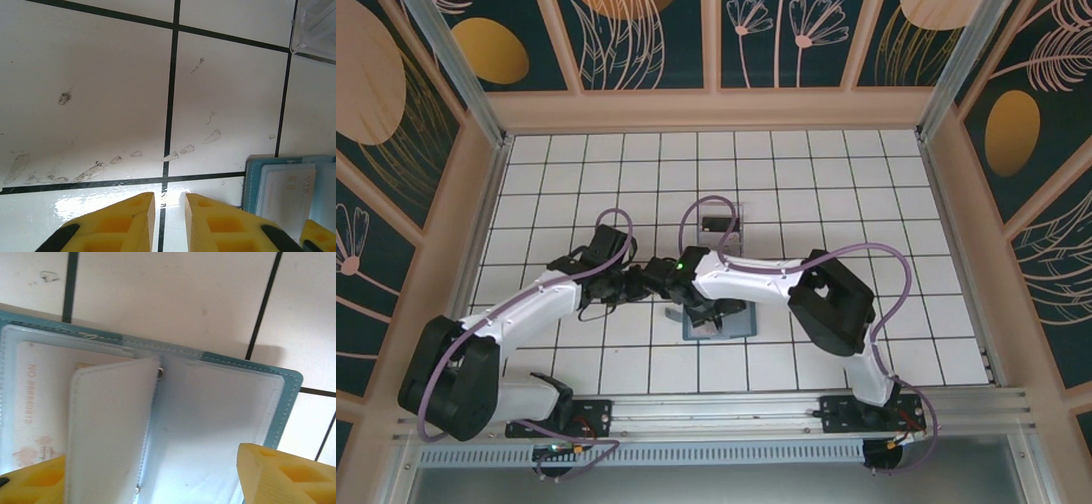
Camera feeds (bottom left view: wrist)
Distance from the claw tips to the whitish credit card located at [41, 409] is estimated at 62 millimeters.
